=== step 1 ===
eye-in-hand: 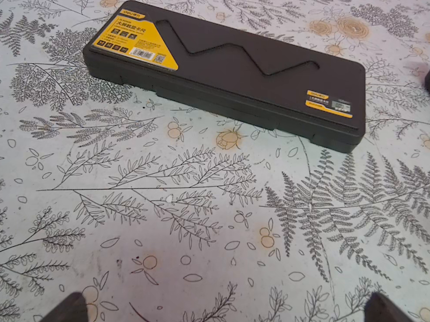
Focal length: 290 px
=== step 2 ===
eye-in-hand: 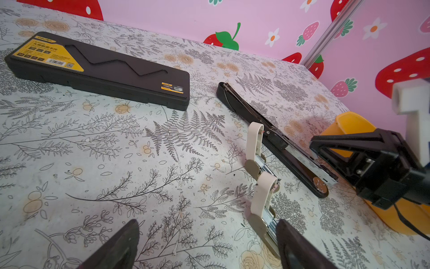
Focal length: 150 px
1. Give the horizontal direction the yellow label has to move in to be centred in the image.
right
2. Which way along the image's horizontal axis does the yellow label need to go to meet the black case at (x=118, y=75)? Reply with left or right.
right
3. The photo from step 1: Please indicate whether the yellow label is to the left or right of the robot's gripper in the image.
left
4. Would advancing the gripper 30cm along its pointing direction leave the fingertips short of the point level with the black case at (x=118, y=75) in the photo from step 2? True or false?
false
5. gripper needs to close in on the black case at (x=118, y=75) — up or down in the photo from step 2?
up
